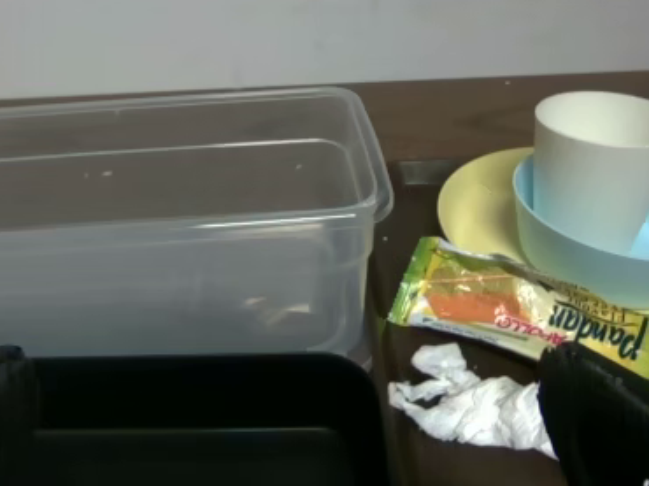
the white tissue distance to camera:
9.6 inches
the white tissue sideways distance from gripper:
3.4 inches to the right
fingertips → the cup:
10.5 inches
